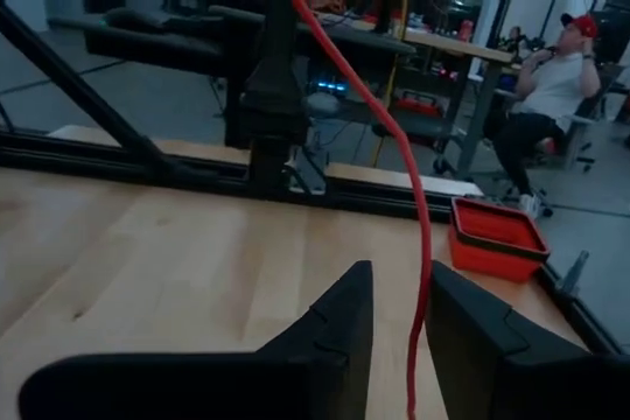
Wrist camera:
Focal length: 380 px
Input: How far do I shift left or right to line up with the red tray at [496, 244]?
Output: 146 millimeters right.
Input: Measured only along the gripper's pointing direction, how far away from the fingertips is the red tray?
Output: 304 millimeters.
